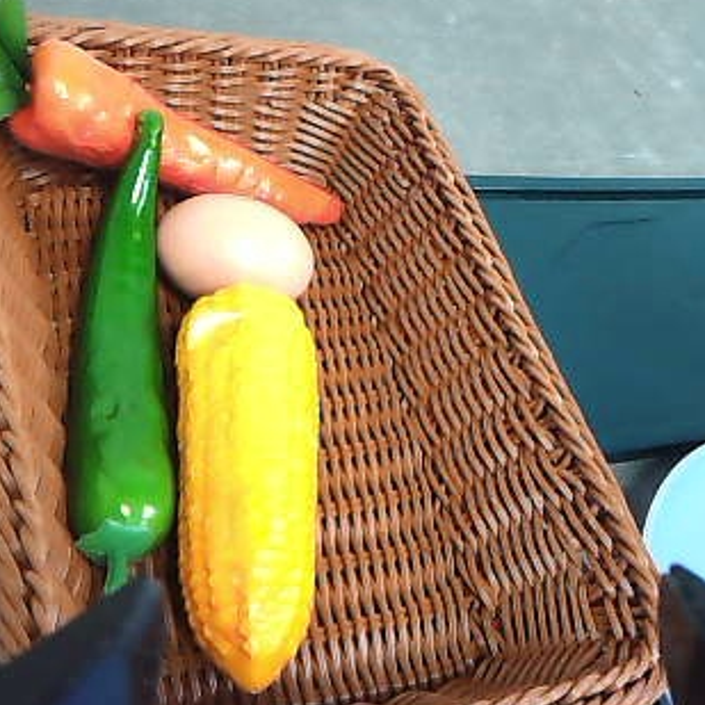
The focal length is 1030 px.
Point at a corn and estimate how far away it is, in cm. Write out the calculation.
Location: (242, 473)
Opposite edges: (248, 284), (248, 692)
Size in pixels = 692 - 284 = 408 px
Real size ~ 13.6 cm
Depth = focal length * real size / size in pixels = 1030 * 13.6 / 408 = 34.3 cm
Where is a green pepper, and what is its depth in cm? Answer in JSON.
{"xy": [119, 375], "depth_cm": 34.2}
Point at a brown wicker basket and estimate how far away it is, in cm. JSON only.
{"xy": [557, 635], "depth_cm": 34.7}
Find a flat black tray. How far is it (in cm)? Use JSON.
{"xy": [694, 306], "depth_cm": 53.8}
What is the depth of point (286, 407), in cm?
33.7
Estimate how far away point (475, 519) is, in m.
0.381
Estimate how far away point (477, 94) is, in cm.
59.2
